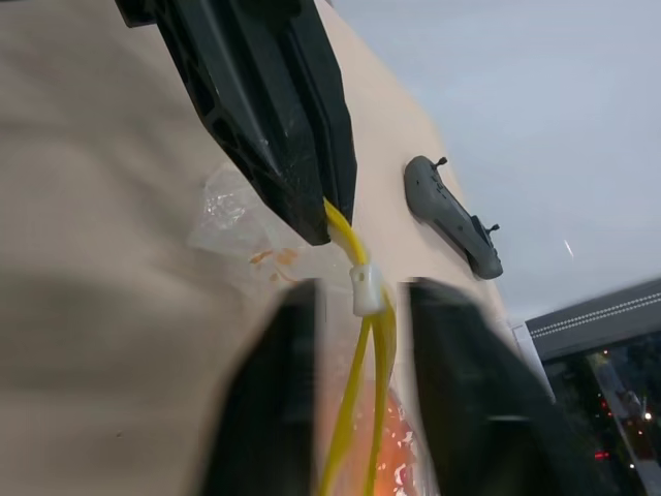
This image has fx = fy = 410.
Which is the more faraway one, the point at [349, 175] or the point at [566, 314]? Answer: The point at [566, 314], I'd say.
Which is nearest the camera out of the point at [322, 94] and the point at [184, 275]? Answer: Pretty sure it's the point at [322, 94].
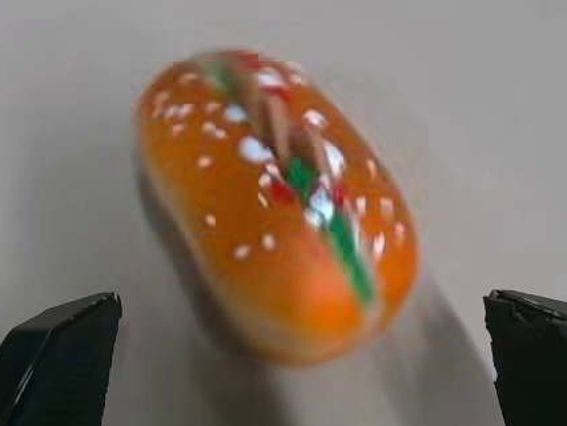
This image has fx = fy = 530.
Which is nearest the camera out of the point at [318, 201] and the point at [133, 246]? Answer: Pretty sure it's the point at [318, 201].
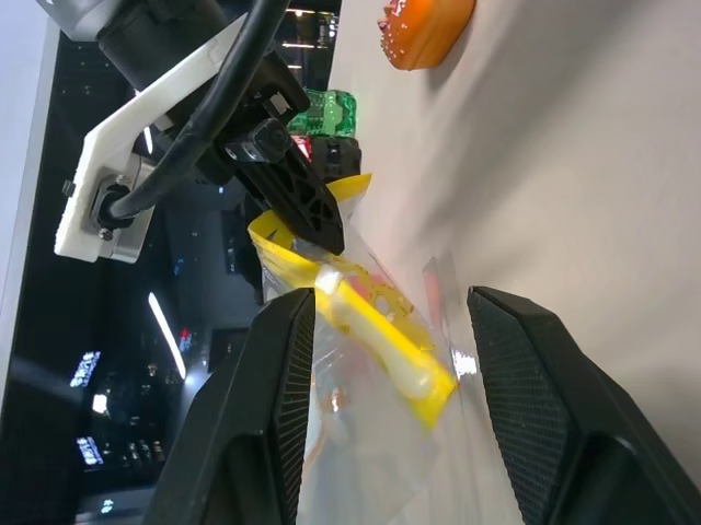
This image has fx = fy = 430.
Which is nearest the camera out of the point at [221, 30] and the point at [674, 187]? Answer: Pretty sure it's the point at [674, 187].
